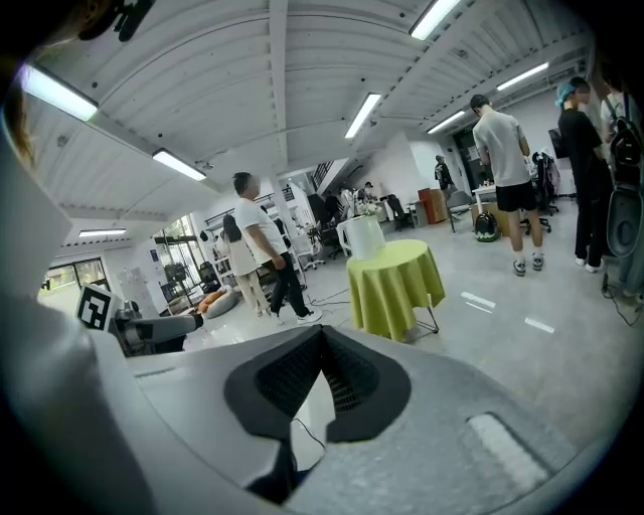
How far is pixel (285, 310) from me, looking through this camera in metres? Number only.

2.01

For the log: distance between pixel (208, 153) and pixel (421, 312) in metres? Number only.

3.75

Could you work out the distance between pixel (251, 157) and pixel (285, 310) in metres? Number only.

3.19

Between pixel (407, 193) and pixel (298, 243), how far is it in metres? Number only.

3.52

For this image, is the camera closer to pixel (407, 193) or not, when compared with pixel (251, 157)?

Nope

